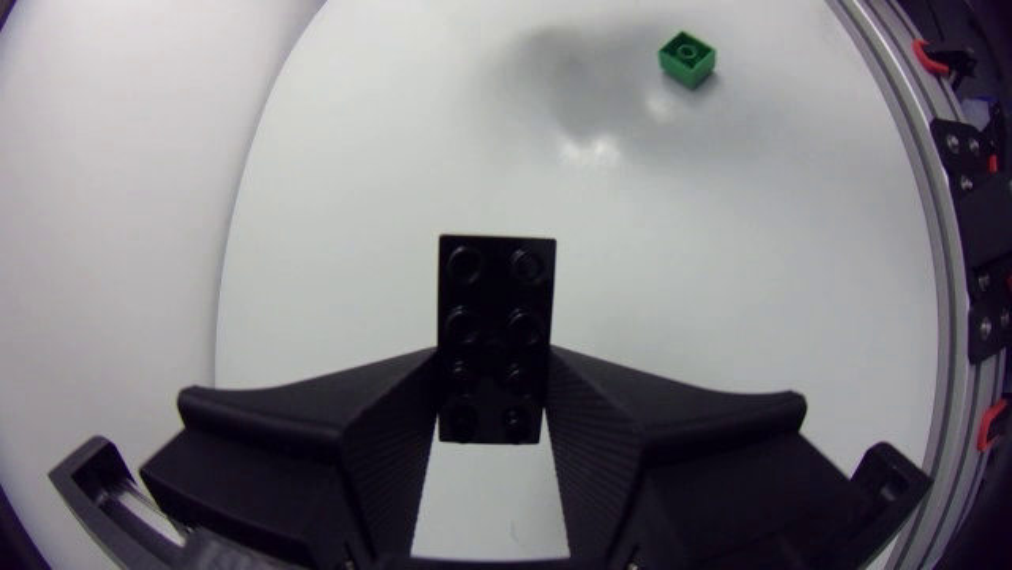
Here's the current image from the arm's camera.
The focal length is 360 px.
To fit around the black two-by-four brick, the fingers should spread three centimetres.
